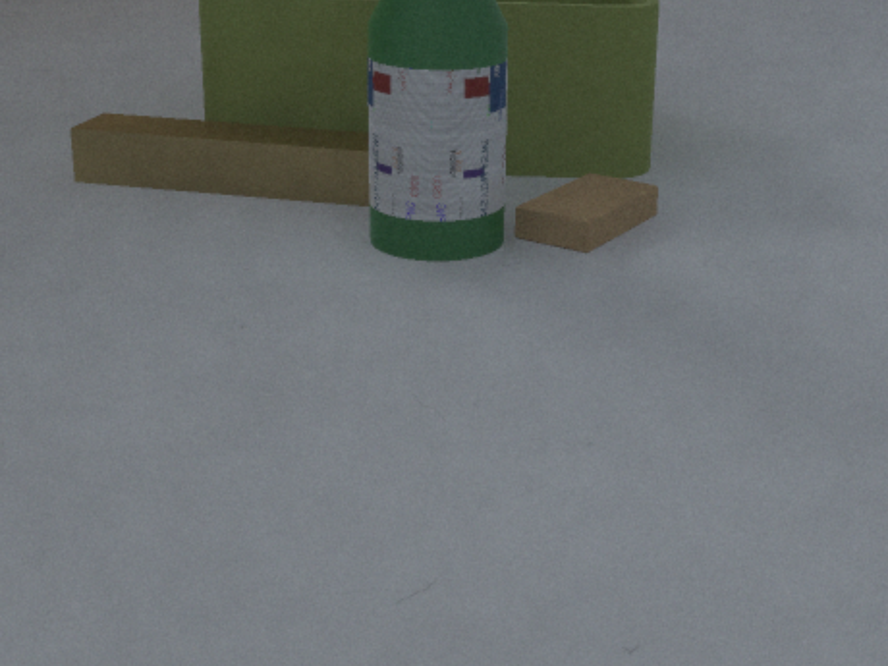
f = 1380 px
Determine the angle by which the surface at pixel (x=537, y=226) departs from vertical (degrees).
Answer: 0°
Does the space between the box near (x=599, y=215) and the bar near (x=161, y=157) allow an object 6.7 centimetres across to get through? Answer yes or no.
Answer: no
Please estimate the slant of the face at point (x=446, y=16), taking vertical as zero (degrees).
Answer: 27°
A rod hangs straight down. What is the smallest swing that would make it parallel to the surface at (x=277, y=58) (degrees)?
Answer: 0°
